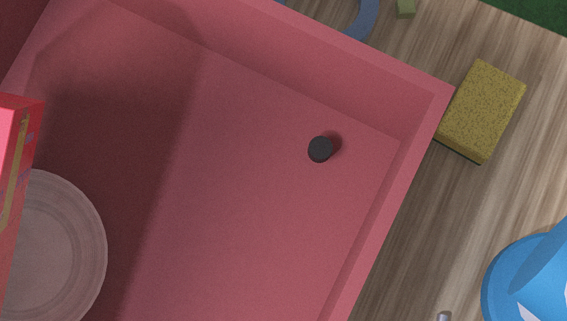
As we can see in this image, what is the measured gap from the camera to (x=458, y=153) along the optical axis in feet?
2.949

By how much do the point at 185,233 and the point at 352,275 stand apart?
0.224 meters

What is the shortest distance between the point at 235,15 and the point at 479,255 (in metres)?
0.329

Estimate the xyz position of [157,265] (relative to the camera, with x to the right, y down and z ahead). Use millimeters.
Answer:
(-118, 98, 866)

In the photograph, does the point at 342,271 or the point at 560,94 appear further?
the point at 560,94

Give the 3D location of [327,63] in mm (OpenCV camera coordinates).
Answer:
(38, -83, 790)

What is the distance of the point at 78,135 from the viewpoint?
88.9 cm

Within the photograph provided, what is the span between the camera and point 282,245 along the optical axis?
0.874 m

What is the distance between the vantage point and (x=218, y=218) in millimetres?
878

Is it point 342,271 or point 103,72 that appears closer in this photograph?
point 342,271

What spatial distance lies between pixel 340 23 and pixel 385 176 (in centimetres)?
16.3

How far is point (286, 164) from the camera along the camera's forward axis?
891 mm

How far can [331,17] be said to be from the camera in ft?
3.043

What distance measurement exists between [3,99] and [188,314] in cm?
27.8

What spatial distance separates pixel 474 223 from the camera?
0.889 meters

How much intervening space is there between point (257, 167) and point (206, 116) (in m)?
0.071

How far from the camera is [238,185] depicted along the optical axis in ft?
2.903

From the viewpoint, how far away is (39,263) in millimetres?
859

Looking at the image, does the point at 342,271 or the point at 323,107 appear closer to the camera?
the point at 342,271

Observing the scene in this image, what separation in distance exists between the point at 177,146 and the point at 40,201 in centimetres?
13.8

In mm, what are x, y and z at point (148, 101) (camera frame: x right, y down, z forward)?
(-132, -58, 899)
